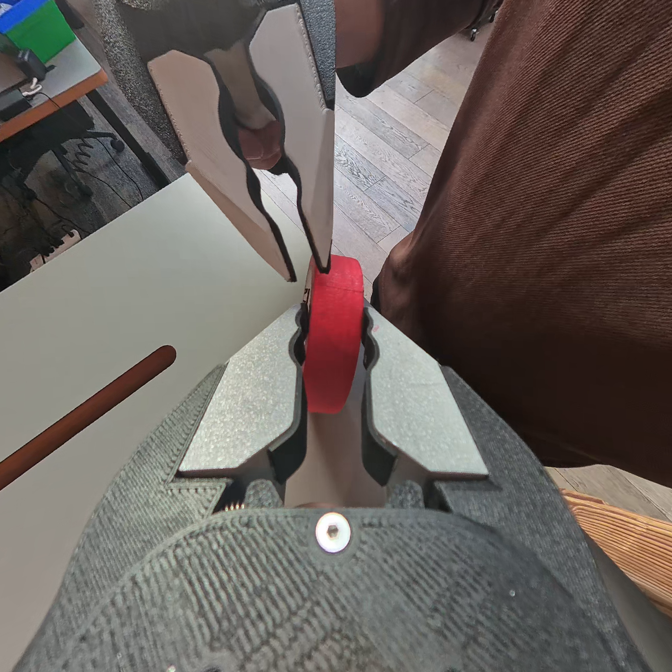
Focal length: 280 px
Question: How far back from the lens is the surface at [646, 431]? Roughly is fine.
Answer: 14 centimeters

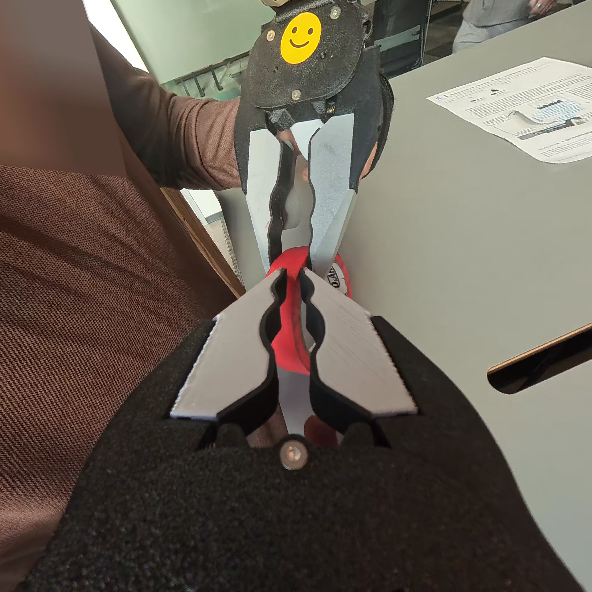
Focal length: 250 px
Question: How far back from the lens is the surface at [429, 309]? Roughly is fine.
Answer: 22 centimeters

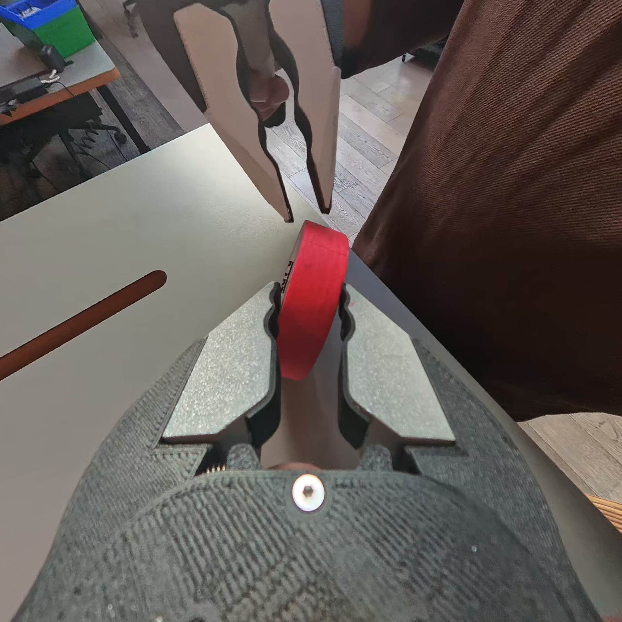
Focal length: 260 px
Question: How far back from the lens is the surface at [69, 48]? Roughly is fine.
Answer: 104 centimeters

